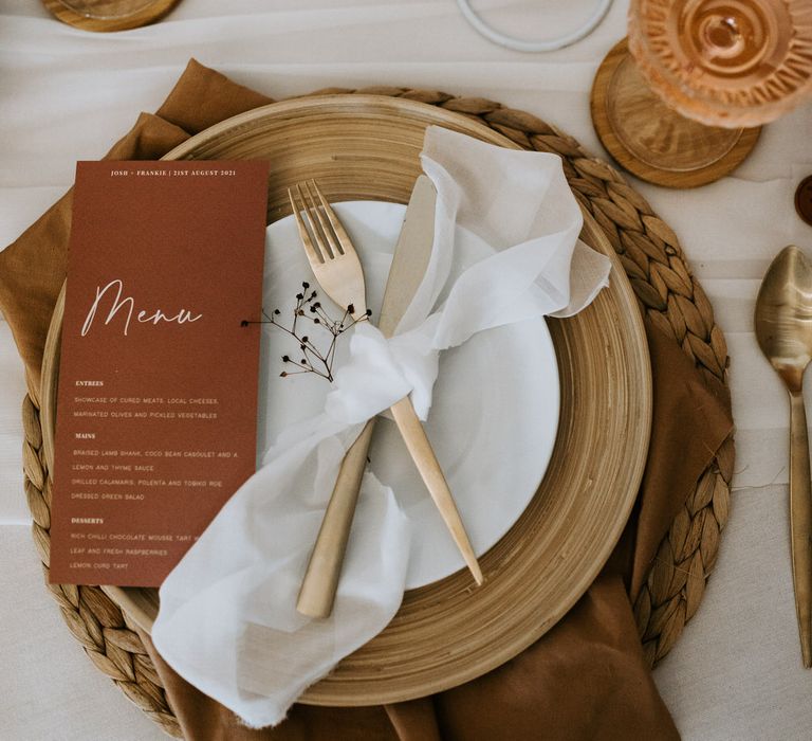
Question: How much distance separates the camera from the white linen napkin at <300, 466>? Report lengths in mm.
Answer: Approximately 518 mm.

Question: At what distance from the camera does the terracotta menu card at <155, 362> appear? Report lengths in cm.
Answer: It's about 53.7 cm away.

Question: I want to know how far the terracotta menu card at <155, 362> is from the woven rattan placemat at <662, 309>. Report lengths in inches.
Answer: 10.3 in

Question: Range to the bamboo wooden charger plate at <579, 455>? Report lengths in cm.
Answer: Estimated at 53.2 cm.

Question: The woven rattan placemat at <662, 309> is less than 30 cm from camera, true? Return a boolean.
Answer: false

